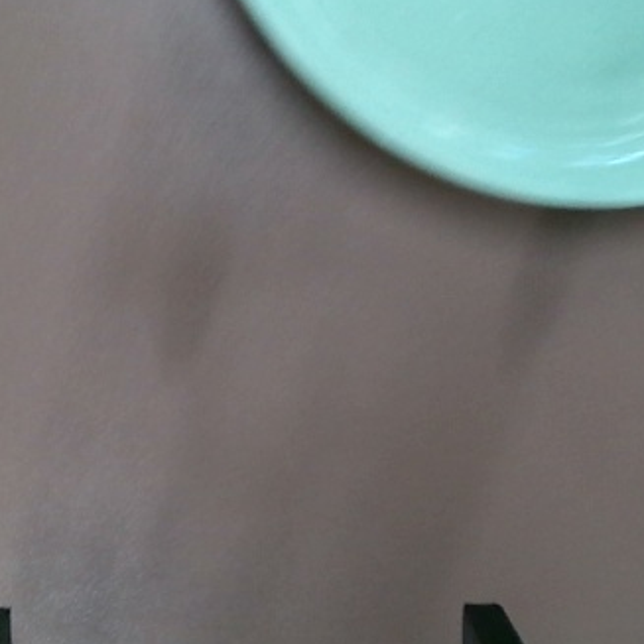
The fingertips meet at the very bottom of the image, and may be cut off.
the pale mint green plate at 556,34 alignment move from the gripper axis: 0.080 m to the right / 0.134 m up
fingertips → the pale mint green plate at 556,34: 0.163 m
